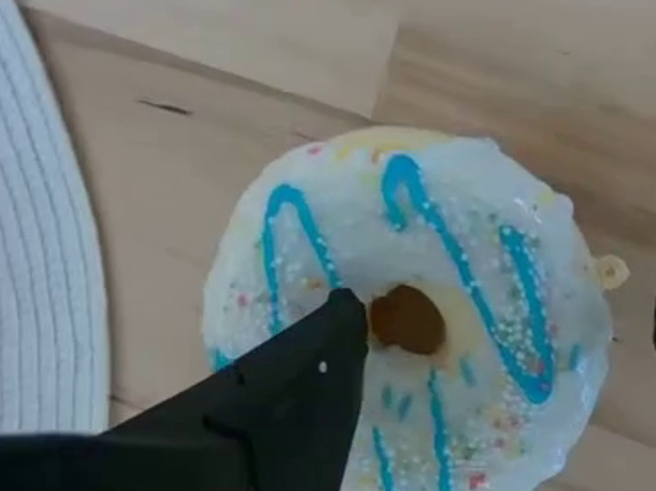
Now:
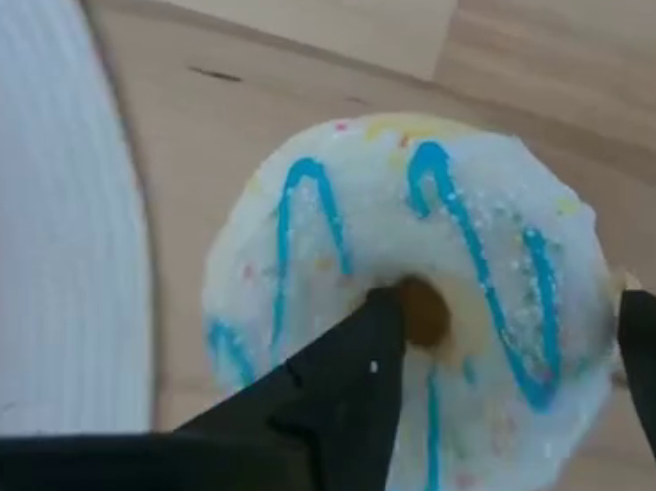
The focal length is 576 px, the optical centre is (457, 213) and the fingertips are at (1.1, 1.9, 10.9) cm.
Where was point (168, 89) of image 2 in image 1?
[121, 122]
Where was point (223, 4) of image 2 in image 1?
[171, 40]
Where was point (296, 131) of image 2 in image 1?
[269, 160]
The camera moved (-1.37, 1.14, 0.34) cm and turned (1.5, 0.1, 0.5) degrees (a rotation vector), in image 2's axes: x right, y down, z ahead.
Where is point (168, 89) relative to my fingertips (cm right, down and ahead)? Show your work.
Match in image 1: (121, 122)
Lens distortion: small
With the camera's turn undone = (121, 122) rotated by (-1.5, -0.1, -0.5) degrees = (120, 140)
Disparity in y = 140 - 89 = 51 px
Pixels from centre = 140 - 213 = -73 px
Depth = (focal length * move down - pixels from centre * move ahead) / disparity = (576 * 1.14 - (-73) * 0.34) / 51 = (656.64 - (-24.82)) / 51 = 681.46 / 51 = 13.4 cm
Right of the camera = (x - centre x) * depth / focal length = (168 - 457) * 13.4 / 576 = -6.7 cm
Down from the camera = (y - centre y) * depth / focal length = (89 - 213) * 13.4 / 576 = -2.9 cm
From the fingertips = (right, down, depth) - fingertips = (-6.7, -2.9, 13.4) - (1.1, 1.9, 10.9) = (-7.8, -4.8, 2.5) cm
Between the fingers? no
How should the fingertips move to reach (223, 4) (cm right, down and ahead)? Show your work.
Match in image 1: (171, 40)
Lens distortion: small
With the camera's turn undone = (171, 40) rotated by (-1.5, -0.1, -0.5) degrees = (170, 59)
Disparity in y = 59 - 4 = 55 px
Pixels from centre = 59 - 213 = -154 px
Depth = (focal length * move down - pixels from centre * move ahead) / disparity = (576 * 1.14 - (-154) * 0.34) / 55 = (656.64 - (-52.36)) / 55 = 709 / 55 = 12.9 cm
Right of the camera = (x - centre x) * depth / focal length = (223 - 457) * 12.9 / 576 = -5.2 cm
Down from the camera = (y - centre y) * depth / focal length = (4 - 213) * 12.9 / 576 = -4.7 cm
From the fingertips = (right, down, depth) - fingertips = (-5.2, -4.7, 12.9) - (1.1, 1.9, 10.9) = (-6.3, -6.6, 2.0) cm
Between the fingers? no
